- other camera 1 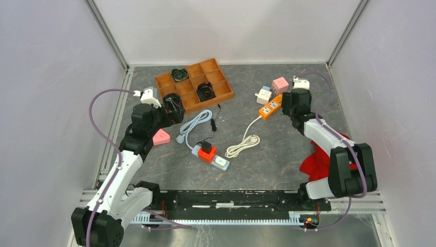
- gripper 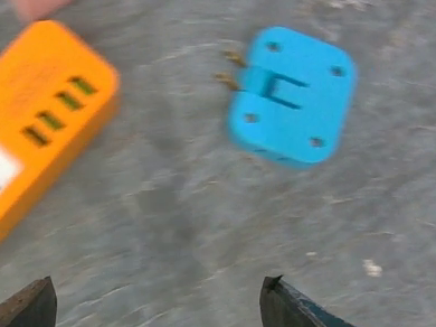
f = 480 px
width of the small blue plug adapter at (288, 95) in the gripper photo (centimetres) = 5.9
